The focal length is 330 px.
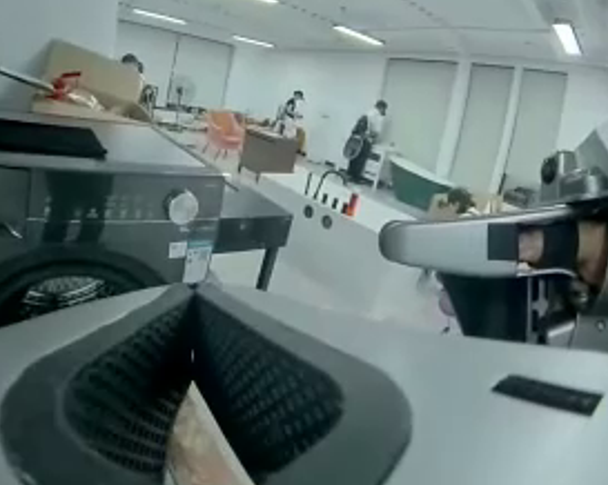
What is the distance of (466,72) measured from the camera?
17.335 ft

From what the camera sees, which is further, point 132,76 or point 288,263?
point 288,263

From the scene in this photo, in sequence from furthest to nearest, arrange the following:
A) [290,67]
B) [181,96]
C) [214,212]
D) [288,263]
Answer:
[290,67] → [181,96] → [288,263] → [214,212]

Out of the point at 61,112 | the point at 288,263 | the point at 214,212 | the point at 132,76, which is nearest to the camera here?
the point at 214,212

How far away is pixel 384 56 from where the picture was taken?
18.267 feet

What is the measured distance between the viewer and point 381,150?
5767 millimetres

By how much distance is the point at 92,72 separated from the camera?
4.517 ft

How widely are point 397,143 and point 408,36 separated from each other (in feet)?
6.129

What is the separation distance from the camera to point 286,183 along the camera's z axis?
3221 mm

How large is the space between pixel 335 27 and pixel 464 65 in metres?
2.312

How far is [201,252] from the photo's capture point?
721 mm

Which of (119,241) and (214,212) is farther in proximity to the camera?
(214,212)

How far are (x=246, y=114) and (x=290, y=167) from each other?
6.073ft

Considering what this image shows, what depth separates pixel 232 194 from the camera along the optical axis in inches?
60.35

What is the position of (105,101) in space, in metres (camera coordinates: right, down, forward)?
(-1.028, -0.704, 1.446)

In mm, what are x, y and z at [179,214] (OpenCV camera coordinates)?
(-233, -45, 621)

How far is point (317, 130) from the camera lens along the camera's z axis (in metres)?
6.028

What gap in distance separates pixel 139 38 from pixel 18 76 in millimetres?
5198

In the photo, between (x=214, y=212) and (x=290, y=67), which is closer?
(x=214, y=212)

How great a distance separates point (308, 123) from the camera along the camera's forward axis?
602.4 centimetres

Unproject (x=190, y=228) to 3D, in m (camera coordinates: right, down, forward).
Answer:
(-0.226, -0.022, 0.670)

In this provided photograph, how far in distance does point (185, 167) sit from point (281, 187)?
253.3 centimetres

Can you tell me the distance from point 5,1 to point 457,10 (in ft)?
16.015
